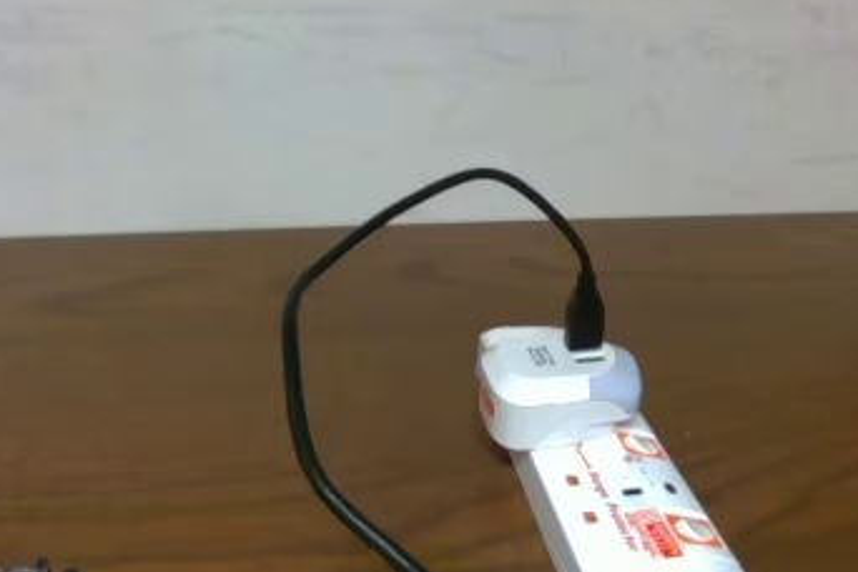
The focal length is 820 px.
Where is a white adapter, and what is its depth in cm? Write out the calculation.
Position in the image: (560, 392)
Opposite edges: (480, 388), (640, 388)
Size in pixels = 640 − 480 = 160 px
True size ≈ 7.3 cm
Distance = focal length × true size / size in pixels = 820 × 7.3 / 160 = 37.4 cm
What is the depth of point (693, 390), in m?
0.449
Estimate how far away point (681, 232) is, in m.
0.653
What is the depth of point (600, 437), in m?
0.364
